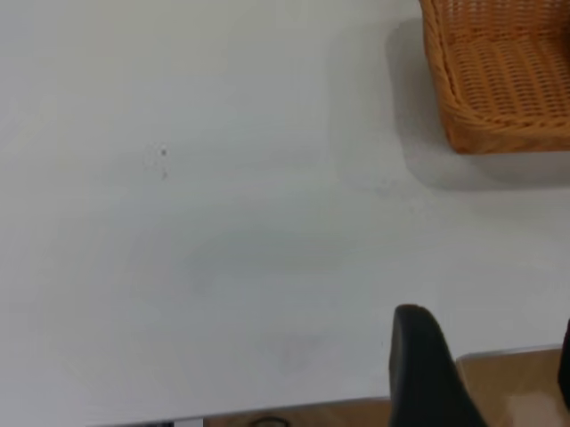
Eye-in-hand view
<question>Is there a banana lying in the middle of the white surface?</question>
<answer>No, there isn't.</answer>
<question>Depth of the spot at x=70, y=170 from the viewer? No need to be exact. Use a full sentence.</question>
<answer>The z-distance from the camera to the spot at x=70, y=170 is 0.48m.</answer>
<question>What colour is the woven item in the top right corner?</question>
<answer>It is an orange-brown colour.</answer>
<question>Work out how far the basket near x=498, y=106 is from the spot at x=454, y=110. No need to be exact. Use a full sentence.</question>
<answer>The spot at x=454, y=110 lies at a distance from the basket near x=498, y=106 of about 0.12m.</answer>
<question>From the camera, how far is the basket near x=498, y=106? No need to be exact. Use a full sentence.</question>
<answer>The distance from the camera to the basket near x=498, y=106 is 0.50m.</answer>
<question>Check: the spot at x=36, y=93 nearer than 1m to camera?</question>
<answer>yes</answer>
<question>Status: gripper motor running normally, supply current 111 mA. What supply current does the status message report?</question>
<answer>The reported supply current is 111 mA.</answer>
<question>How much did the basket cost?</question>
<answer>Can't tell from the photo.</answer>
